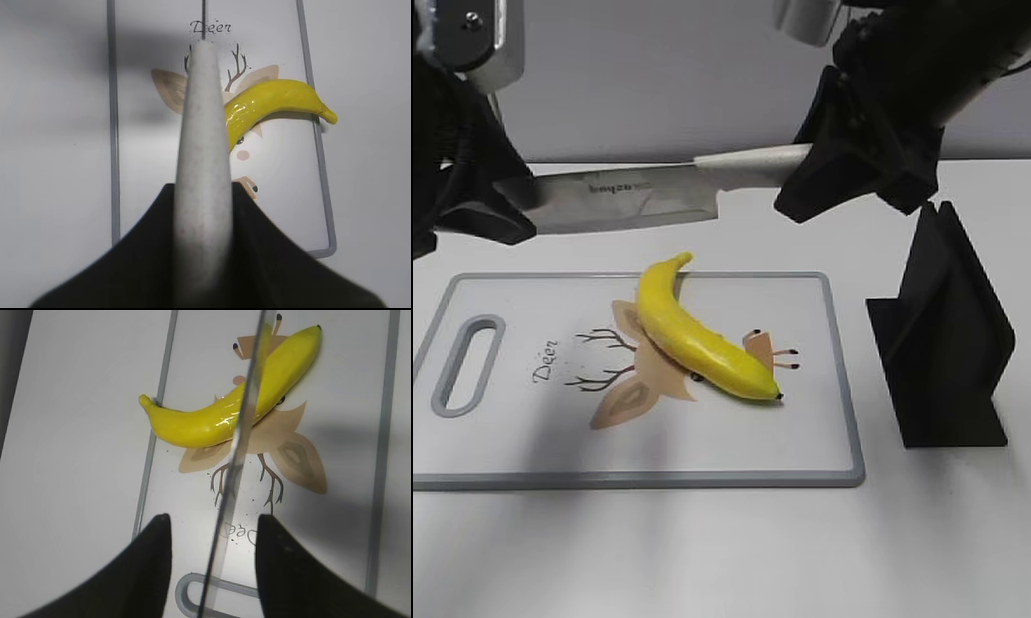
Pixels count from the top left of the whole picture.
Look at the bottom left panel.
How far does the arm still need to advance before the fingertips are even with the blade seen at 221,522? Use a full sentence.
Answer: For the fingertips to be even with the blade seen at 221,522, the arm must advance 14.9 centimetres.
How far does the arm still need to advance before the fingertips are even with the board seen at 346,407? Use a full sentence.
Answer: For the fingertips to be even with the board seen at 346,407, the arm must advance 17.1 centimetres.
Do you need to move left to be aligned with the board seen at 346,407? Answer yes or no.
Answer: No.
